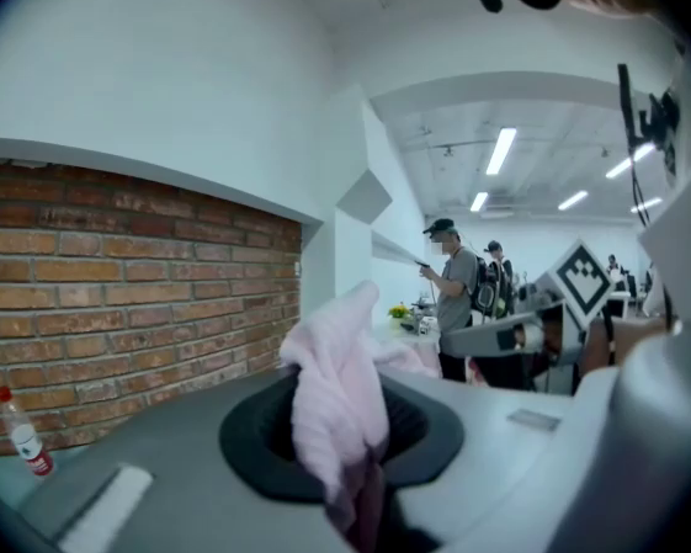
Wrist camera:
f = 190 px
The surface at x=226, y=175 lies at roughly 39 cm from the camera.
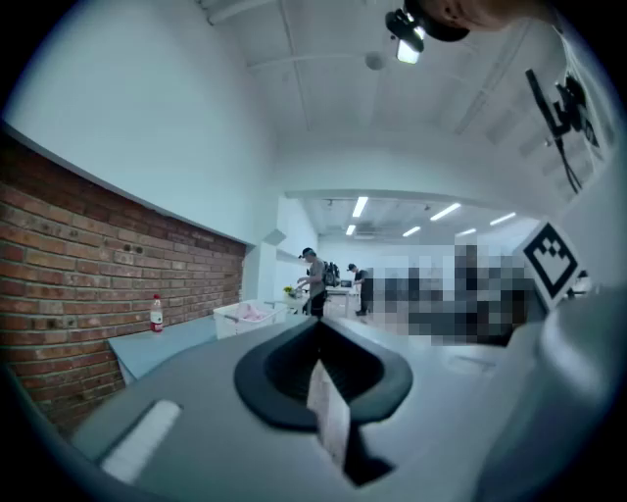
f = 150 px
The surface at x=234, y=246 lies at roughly 138 cm from the camera.
